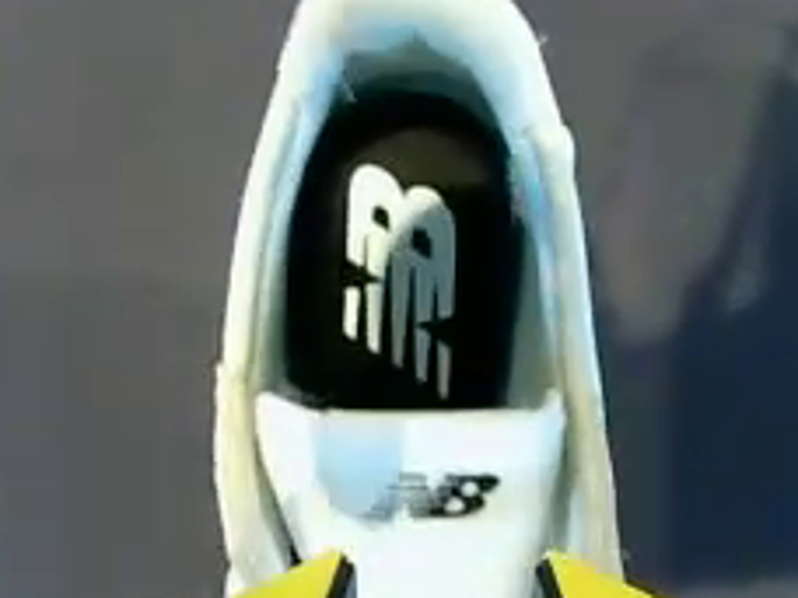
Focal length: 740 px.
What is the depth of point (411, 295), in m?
0.194
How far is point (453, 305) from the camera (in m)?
0.194
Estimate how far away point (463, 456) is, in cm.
13.5
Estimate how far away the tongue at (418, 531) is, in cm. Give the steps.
Physical span ~ 4.8 cm
Endpoints: (292, 531), (547, 531)
Span in pixels = 547 - 292 = 255 px
Depth = focal length * physical span / span in pixels = 740 * 4.8 / 255 = 13.9 cm
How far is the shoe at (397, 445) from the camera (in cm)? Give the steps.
Physical span ~ 7.6 cm
Endpoints: (214, 467), (603, 422)
Span in pixels = sqrt((603 - 214)**2 + (467 - 422)**2) = 392 px
Depth = focal length * physical span / span in pixels = 740 * 7.6 / 392 = 14.3 cm
